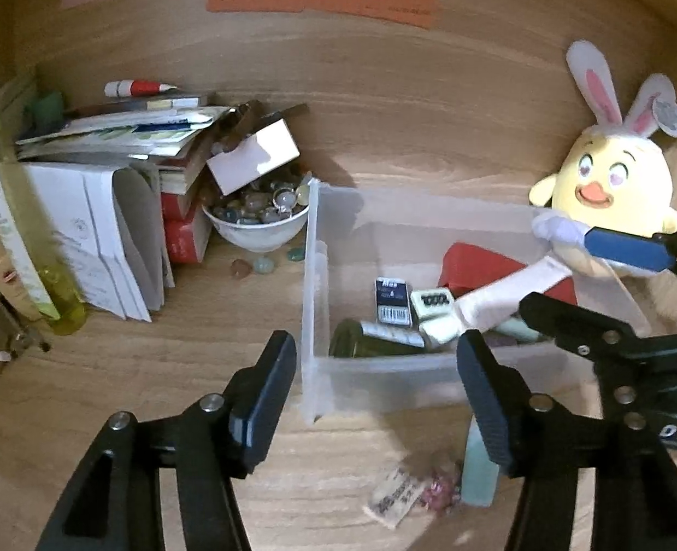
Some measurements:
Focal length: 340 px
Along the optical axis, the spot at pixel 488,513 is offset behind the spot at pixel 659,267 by 4 centimetres.
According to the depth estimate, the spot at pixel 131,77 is 24 centimetres from the camera.
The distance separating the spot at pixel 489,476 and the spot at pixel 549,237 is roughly 25 centimetres.
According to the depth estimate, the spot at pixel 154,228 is 23 centimetres from the camera.
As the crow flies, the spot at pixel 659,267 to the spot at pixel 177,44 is 41 centimetres.
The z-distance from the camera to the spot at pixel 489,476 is 17 centimetres.
